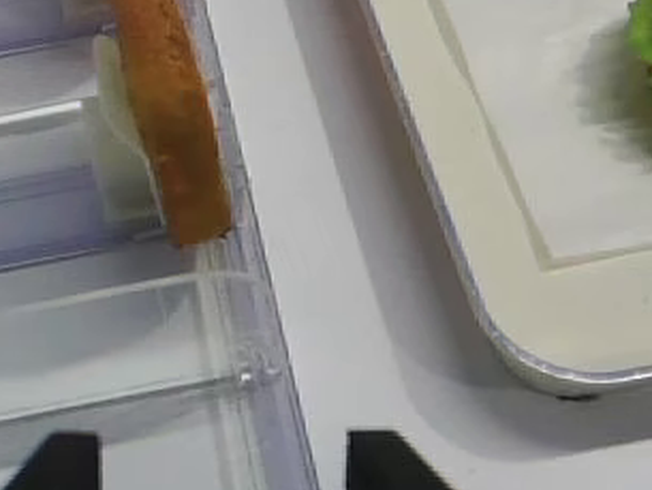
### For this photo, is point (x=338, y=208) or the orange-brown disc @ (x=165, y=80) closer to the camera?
the orange-brown disc @ (x=165, y=80)

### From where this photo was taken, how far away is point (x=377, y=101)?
37.7 centimetres

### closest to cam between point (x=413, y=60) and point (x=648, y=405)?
point (x=648, y=405)

